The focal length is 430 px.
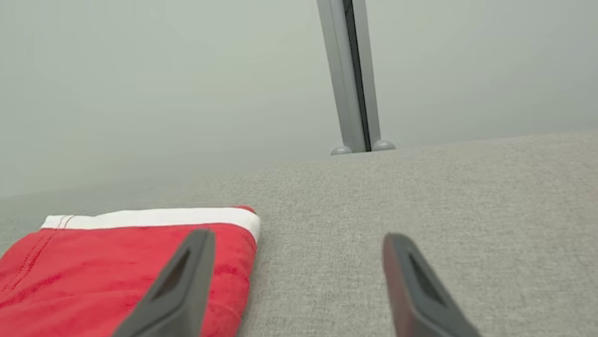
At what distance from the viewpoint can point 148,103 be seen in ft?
2.574

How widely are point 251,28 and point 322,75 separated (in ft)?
0.419

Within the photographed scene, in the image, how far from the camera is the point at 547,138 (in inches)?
15.27

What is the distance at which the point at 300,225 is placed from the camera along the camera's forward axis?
12.51 inches

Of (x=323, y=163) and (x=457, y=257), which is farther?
(x=323, y=163)

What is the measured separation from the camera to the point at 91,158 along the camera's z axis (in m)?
0.878

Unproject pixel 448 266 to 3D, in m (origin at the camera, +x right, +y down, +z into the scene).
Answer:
(0.087, 0.056, 0.245)

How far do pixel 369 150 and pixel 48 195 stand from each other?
0.498m

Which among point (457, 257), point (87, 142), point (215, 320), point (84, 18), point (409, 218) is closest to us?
point (215, 320)

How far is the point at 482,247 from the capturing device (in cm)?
25.4

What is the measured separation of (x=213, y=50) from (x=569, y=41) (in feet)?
1.708

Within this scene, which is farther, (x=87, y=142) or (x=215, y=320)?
(x=87, y=142)

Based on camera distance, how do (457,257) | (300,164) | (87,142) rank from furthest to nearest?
(87,142), (300,164), (457,257)

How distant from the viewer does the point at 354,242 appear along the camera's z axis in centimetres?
28.4

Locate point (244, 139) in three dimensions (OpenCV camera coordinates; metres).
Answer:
(-0.099, -0.051, 0.778)

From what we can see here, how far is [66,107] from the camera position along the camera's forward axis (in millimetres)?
831

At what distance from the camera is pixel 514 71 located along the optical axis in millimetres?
639

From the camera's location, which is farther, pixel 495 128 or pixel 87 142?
pixel 87 142

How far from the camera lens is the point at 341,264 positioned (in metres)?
0.265

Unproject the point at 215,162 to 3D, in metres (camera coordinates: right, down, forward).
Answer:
(-0.157, -0.011, 0.811)

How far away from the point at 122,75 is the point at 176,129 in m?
0.126

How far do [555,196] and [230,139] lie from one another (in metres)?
0.580

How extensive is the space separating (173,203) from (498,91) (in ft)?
1.667
